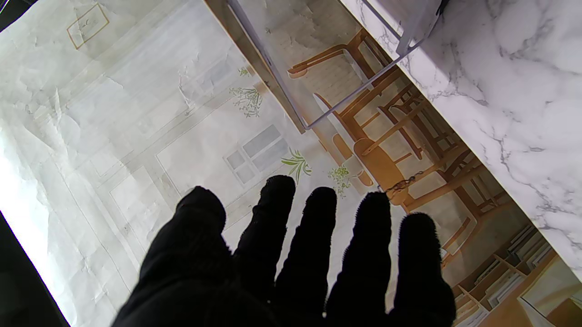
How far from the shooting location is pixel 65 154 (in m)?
0.699

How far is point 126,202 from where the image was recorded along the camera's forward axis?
65.5 centimetres

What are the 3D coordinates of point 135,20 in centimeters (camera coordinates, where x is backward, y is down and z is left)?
(-70.3, -44.0, 43.0)

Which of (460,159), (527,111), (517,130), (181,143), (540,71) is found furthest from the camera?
(181,143)

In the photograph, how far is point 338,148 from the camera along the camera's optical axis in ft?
1.951

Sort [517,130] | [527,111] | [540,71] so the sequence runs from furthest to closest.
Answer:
[517,130], [527,111], [540,71]

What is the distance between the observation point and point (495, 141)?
298 millimetres

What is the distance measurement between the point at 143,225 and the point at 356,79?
654 millimetres

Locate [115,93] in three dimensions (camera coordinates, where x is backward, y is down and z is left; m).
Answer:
(-0.689, -0.225, 0.474)

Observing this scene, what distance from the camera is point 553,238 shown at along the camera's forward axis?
1.040ft

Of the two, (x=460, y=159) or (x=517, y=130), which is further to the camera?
(x=460, y=159)

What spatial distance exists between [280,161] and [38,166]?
2.375 feet

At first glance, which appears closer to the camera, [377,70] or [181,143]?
[377,70]

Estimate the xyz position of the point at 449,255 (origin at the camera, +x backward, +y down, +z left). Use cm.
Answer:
(-56.8, 18.9, -37.6)

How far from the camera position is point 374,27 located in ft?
1.217

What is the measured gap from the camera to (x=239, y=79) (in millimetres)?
639

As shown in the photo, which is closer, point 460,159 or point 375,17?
point 375,17

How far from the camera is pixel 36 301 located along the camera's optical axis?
212.8cm

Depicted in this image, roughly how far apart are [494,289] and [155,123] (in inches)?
36.62

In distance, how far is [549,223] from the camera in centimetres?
30.5

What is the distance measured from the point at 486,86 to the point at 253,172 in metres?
0.464

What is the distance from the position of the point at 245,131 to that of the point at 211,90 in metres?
0.149

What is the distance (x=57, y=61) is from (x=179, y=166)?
0.540m
